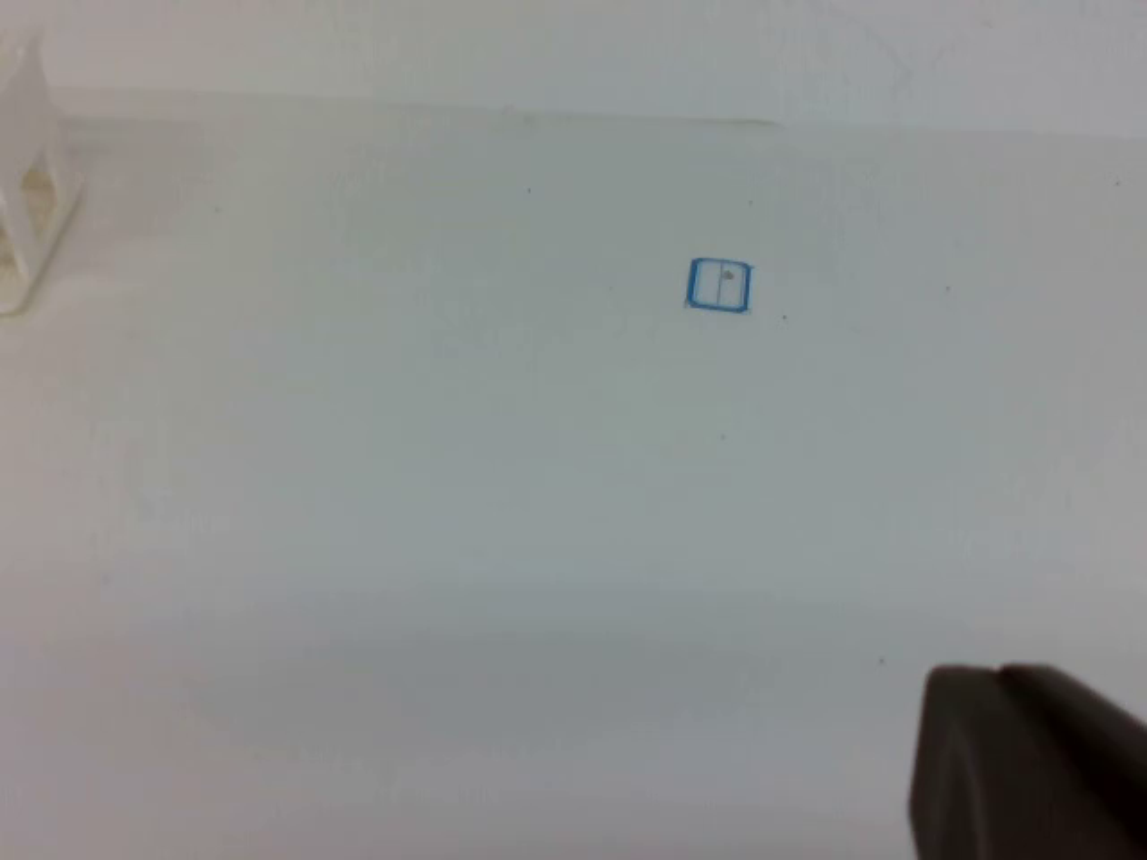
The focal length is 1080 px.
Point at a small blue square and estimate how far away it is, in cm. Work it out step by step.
Position in the image: (719, 282)
Edge pixels: (688, 281), (749, 288)
Size in the image = sqrt((749 - 688)^2 + (288 - 281)^2) = 61 px
Physical size: about 2.0 cm
Depth = focal length * physical size / size in the image = 1080 * 2.0 / 61 = 35.4 cm
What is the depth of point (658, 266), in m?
0.36
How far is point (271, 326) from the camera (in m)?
0.33
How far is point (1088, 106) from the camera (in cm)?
42.6
